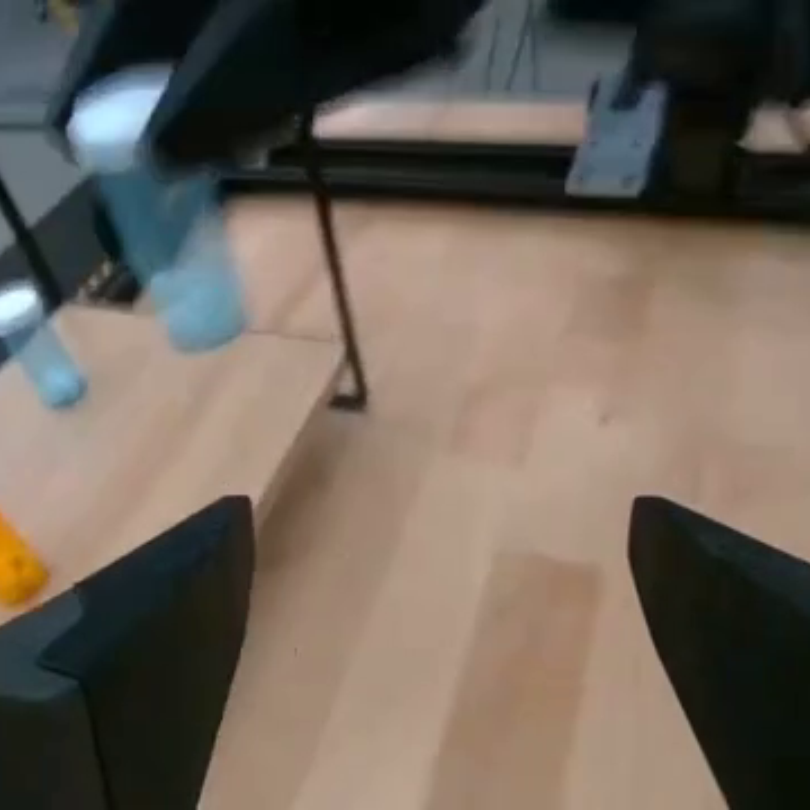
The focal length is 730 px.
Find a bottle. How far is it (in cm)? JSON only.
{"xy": [14, 313], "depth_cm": 34.5}
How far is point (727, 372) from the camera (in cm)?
39.1
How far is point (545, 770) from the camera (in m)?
0.27
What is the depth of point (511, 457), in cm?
37.3
